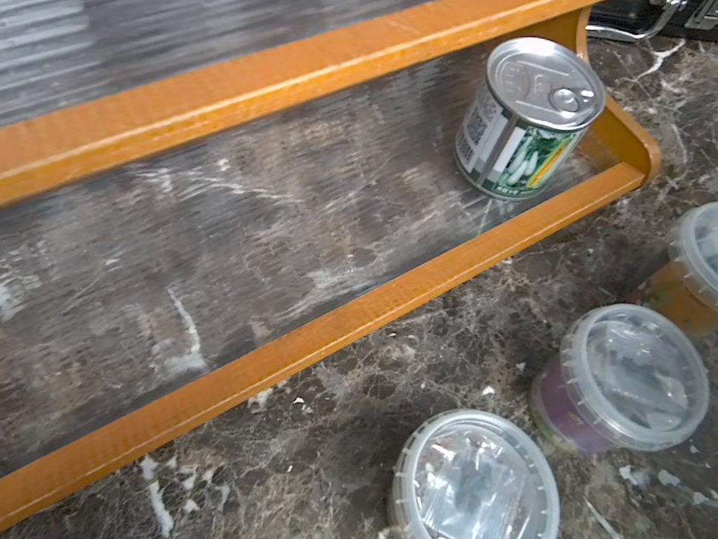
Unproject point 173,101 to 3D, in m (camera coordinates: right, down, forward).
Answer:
(-0.059, -0.049, 0.156)

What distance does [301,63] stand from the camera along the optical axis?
6.89 inches

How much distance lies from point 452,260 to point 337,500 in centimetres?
15.0

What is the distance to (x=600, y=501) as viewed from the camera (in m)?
0.278

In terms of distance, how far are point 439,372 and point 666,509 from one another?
0.474 feet

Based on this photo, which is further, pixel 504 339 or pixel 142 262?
pixel 504 339

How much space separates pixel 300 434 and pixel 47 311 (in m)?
0.159

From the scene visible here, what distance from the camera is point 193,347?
0.278m

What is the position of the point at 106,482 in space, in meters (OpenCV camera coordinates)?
(-0.129, 0.102, 0.237)

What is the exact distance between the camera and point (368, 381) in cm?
28.9

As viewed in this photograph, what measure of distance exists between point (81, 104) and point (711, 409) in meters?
0.374

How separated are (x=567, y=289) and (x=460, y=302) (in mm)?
79

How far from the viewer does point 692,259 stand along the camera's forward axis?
0.958 ft

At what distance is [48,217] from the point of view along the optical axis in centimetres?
30.2

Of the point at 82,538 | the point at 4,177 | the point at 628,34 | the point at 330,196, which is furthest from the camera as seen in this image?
the point at 628,34

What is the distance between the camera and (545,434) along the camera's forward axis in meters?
0.286

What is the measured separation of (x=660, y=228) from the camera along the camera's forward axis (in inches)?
15.40

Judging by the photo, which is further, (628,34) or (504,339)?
(628,34)

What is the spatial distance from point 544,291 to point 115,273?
277 mm

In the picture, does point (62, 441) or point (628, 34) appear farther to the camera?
point (628, 34)

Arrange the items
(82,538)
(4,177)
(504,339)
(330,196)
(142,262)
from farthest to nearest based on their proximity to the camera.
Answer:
(330,196), (504,339), (142,262), (82,538), (4,177)

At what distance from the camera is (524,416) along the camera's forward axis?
0.296 m

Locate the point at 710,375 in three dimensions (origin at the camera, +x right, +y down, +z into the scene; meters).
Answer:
(0.228, 0.066, 0.334)
